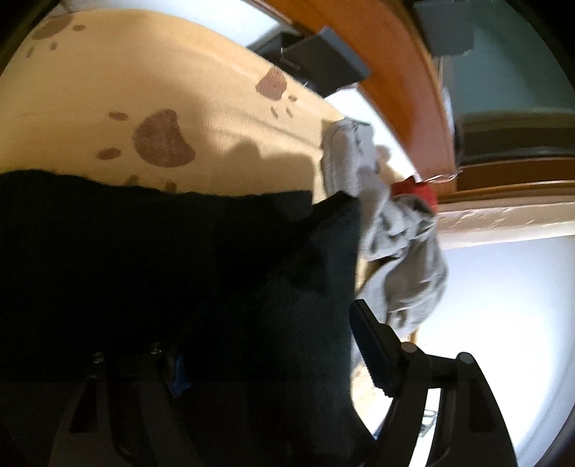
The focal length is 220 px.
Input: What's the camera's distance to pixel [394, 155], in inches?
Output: Maybe 17.4 in.
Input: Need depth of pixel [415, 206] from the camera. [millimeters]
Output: Roughly 321 mm.
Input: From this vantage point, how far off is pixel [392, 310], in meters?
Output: It's roughly 0.343 m from the lens.
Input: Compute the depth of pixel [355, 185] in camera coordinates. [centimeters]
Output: About 22.8 cm.
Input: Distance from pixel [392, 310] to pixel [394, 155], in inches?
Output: ~13.7 in
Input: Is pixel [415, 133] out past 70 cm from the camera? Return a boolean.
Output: false
